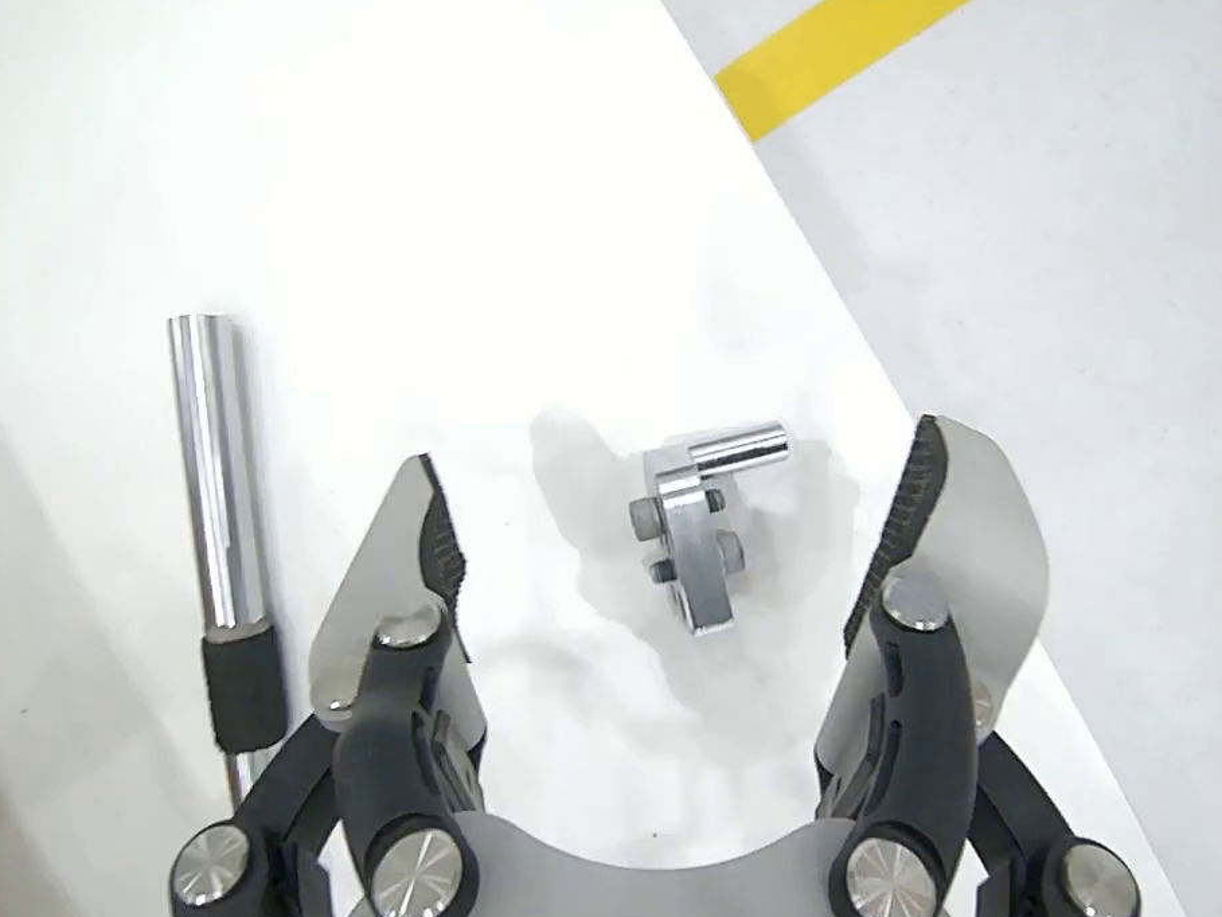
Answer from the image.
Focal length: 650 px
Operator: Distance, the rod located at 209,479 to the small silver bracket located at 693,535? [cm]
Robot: 13.3 centimetres
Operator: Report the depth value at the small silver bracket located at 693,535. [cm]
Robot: 14.1 centimetres
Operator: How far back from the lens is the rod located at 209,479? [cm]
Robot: 17.2 centimetres
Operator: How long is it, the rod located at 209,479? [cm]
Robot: 12.1 centimetres
